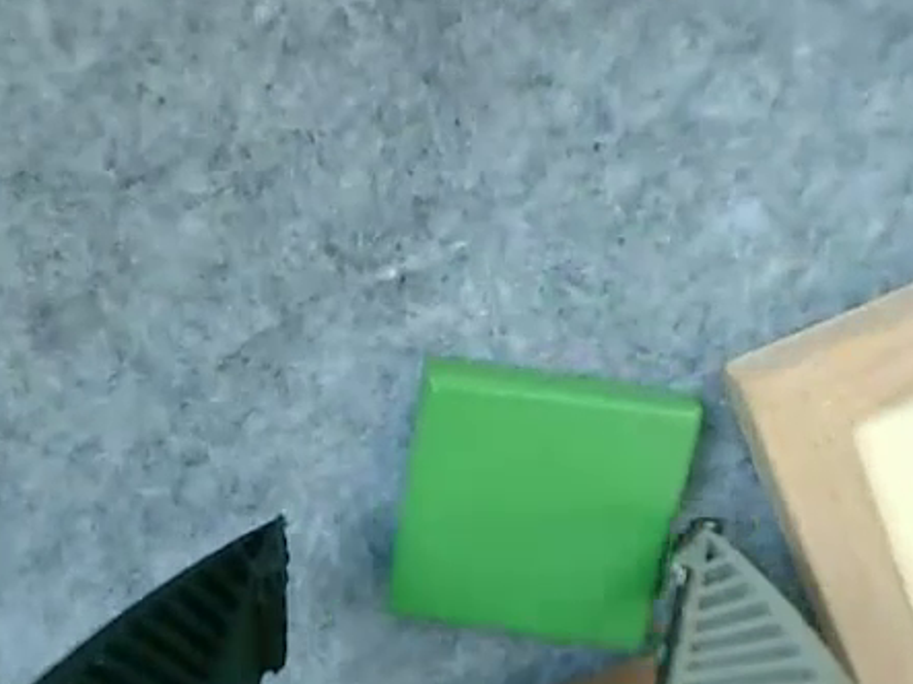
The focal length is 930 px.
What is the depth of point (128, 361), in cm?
13.1
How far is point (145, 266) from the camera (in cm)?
12.7
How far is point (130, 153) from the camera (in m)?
0.123
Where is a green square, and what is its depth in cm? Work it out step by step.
Location: (540, 503)
Edge pixels: (407, 482), (669, 526)
Span in the image = sqrt((669 - 407)^2 + (526 - 482)^2) = 266 px
Real span ≈ 3.4 cm
Distance = focal length * real span / span in the image = 930 * 3.4 / 266 = 11.9 cm
